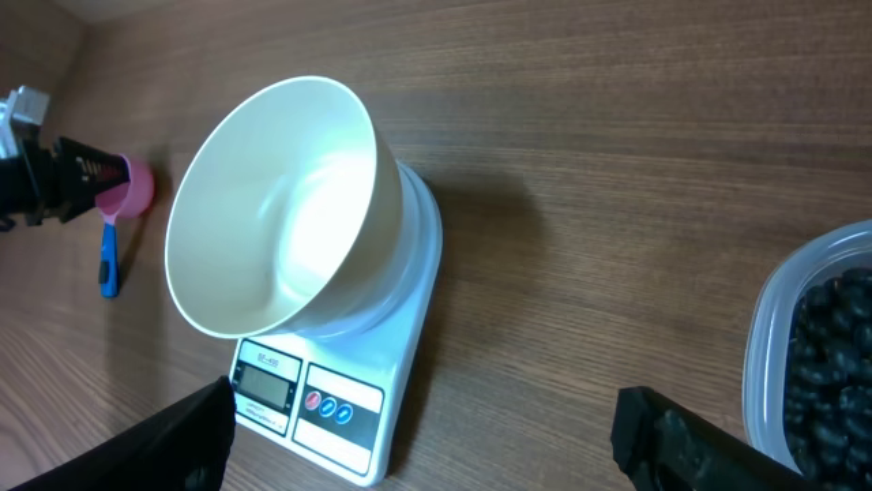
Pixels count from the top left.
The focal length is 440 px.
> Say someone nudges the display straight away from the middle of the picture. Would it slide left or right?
Left
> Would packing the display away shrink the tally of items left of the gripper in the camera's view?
Yes
